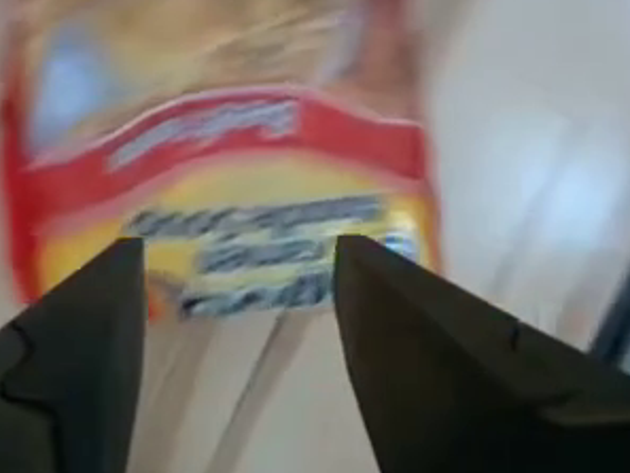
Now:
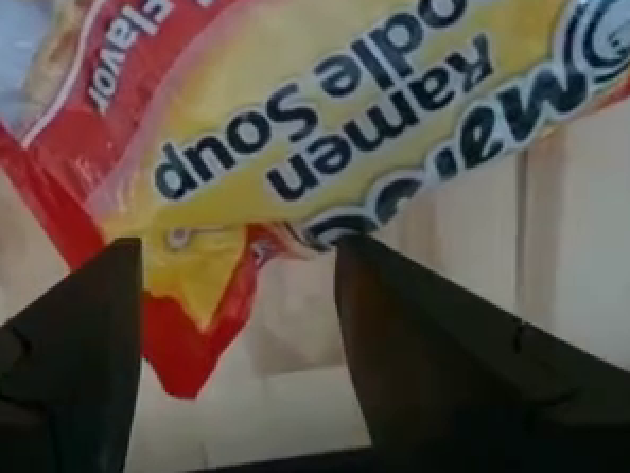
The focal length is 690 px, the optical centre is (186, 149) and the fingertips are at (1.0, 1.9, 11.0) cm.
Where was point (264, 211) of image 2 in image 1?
[179, 272]
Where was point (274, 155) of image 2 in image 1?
[202, 244]
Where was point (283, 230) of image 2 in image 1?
[181, 289]
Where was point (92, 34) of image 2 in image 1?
[141, 123]
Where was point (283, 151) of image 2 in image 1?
[208, 244]
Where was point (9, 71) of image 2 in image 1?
[65, 115]
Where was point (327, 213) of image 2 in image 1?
[208, 293]
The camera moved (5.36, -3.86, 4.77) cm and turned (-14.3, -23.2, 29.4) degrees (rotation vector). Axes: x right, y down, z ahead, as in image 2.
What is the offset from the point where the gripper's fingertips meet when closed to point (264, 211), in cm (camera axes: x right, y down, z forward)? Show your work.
Match in image 1: (179, 272)
Lens distortion: small
Without the rotation = (179, 272) rotated by (14.3, 23.2, -29.4) degrees = (483, 18)
Disparity in x = 483 - 264 = 219 px
Pixels from centre = 483 - 186 = 297 px
Depth = (focal length * move right - pixels from centre * move ahead) / disparity = (690 * 5.36 - 297 * 4.77) / 219 = (3698.4 - 1416.69) / 219 = 2281.71 / 219 = 10.4 cm
Right of the camera = (x - centre x) * depth / focal length = (264 - 186) * 10.4 / 690 = 1.2 cm
Down from the camera = (y - centre y) * depth / focal length = (211 - 149) * 10.4 / 690 = 0.9 cm
Offset = (right, down, depth) - fingertips = (1.2, 0.9, 10.4) - (1.0, 1.9, 11.0) = (0.2, -1.0, -0.6) cm
If I closed now, would that point be between the fingertips? maybe
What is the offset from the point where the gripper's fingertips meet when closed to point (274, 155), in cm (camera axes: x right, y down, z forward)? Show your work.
Match in image 1: (202, 244)
Lens distortion: small
Without the rotation = (202, 244) rotated by (14.3, 23.2, -29.4) degrees = (494, -22)
Disparity in x = 494 - 274 = 220 px
Pixels from centre = 494 - 186 = 308 px
Depth = (focal length * move right - pixels from centre * move ahead) / disparity = (690 * 5.36 - 308 * 4.77) / 220 = (3698.4 - 1469.16) / 220 = 2229.24 / 220 = 10.1 cm
Right of the camera = (x - centre x) * depth / focal length = (274 - 186) * 10.1 / 690 = 1.3 cm
Down from the camera = (y - centre y) * depth / focal length = (155 - 149) * 10.1 / 690 = 0.1 cm
Offset = (right, down, depth) - fingertips = (1.3, 0.1, 10.1) - (1.0, 1.9, 11.0) = (0.3, -1.8, -0.9) cm
If I closed now, would that point be between the fingertips? no
